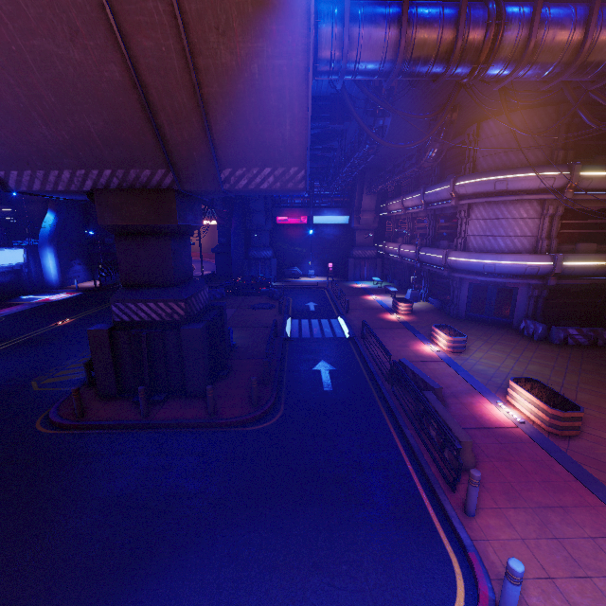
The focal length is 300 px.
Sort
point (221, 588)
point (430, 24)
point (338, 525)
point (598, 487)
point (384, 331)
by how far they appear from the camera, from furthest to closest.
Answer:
point (384, 331) → point (430, 24) → point (598, 487) → point (338, 525) → point (221, 588)

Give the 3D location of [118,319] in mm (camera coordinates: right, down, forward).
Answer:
(-6800, 612, 11188)

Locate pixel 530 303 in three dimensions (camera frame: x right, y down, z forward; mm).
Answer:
(13704, 28, 18234)

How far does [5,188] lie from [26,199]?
3510 centimetres

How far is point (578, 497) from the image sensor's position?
7035mm

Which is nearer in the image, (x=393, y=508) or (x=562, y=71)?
(x=393, y=508)

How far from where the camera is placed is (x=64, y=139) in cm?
871

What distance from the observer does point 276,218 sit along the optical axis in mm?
38406

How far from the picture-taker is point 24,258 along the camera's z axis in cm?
3077

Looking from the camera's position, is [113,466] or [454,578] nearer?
[454,578]

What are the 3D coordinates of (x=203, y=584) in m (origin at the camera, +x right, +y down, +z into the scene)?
(-1.81, 5.12, 5.50)

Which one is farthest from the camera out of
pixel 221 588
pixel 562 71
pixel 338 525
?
pixel 562 71

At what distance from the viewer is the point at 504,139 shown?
17.3 metres

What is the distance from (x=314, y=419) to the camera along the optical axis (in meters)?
10.3

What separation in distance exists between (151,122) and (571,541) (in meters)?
13.7

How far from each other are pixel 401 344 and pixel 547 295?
33.6 ft

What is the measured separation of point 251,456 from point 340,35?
11.8 meters

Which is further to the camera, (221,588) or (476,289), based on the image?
(476,289)

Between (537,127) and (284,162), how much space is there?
15.8 meters

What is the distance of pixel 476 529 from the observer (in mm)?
6289

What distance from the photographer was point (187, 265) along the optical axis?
501 inches

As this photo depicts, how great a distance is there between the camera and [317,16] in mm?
7973

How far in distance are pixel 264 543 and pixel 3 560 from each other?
5086mm
